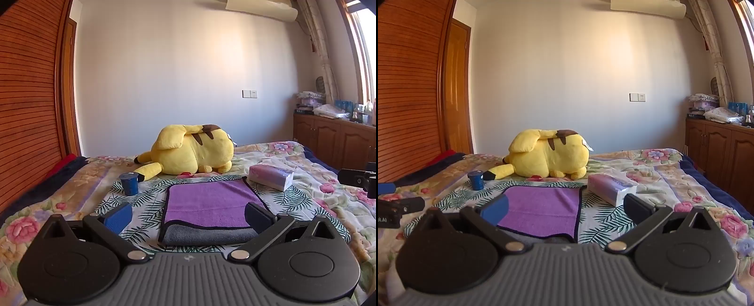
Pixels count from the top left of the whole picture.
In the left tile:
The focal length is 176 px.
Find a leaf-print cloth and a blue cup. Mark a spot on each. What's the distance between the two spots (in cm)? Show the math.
Leaf-print cloth: pixel (146, 195), depth ≈ 55.8 cm
Blue cup: pixel (129, 183), depth ≈ 54.4 cm
Difference in the image plane ≈ 6.5 cm
Depth difference = 55.8 - 54.4 = 1.4 cm
Straight-line distance = √(difference in the image plane² + depth difference²) = √(6.5² + 1.4²) = 6.6 cm
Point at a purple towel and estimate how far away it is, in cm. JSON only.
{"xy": [211, 202], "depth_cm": 49.2}
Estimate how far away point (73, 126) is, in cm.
154.8
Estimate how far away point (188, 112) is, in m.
1.71
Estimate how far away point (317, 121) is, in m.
1.33
